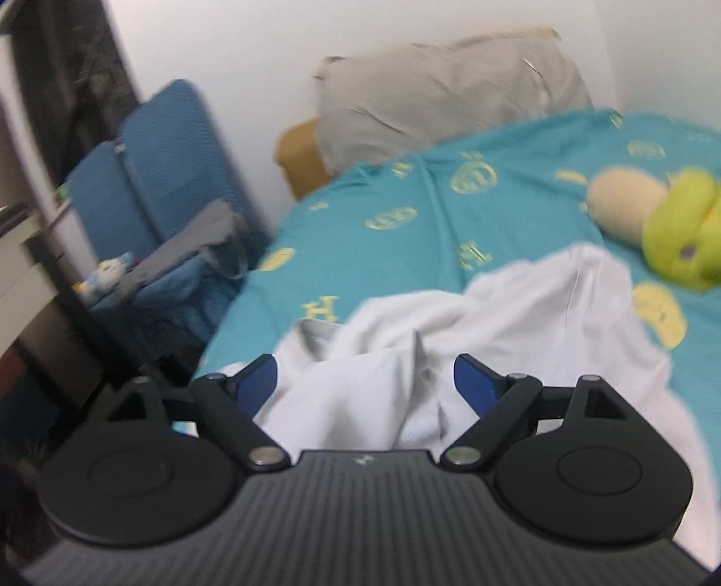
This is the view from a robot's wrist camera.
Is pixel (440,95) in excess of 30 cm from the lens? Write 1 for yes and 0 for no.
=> 1
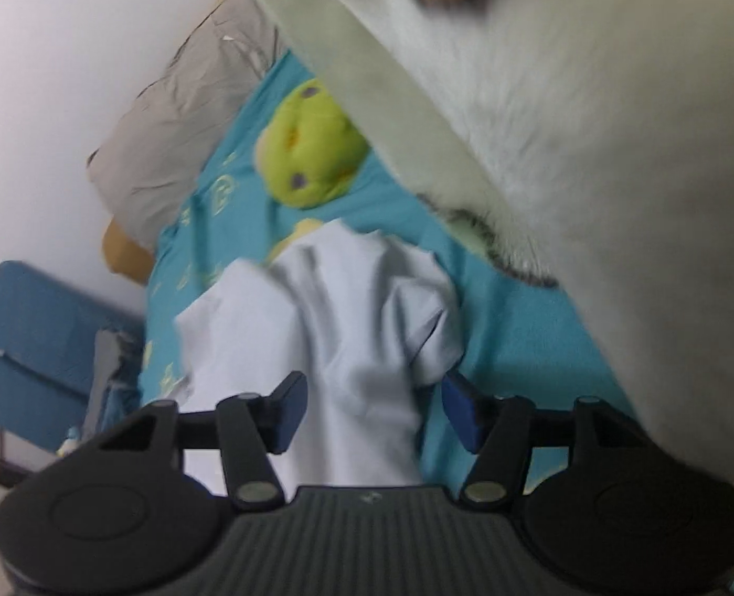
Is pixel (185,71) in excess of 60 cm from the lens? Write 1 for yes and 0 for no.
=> 1
